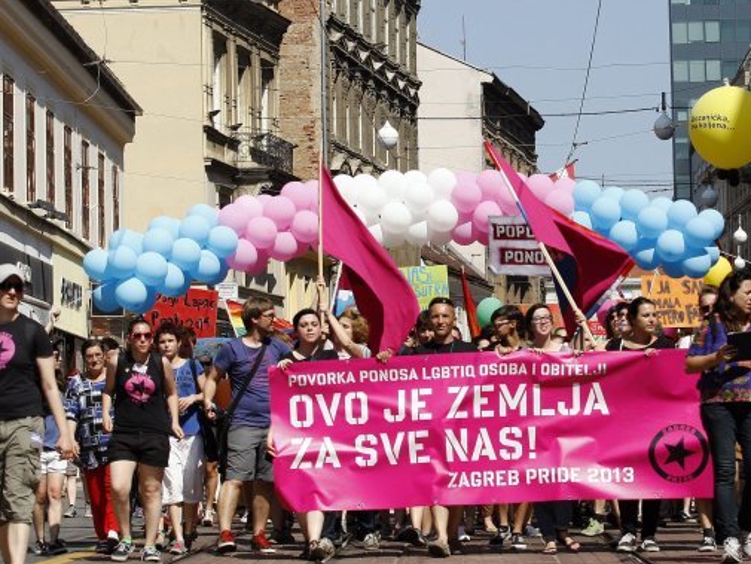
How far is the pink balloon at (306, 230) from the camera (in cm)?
2417.2
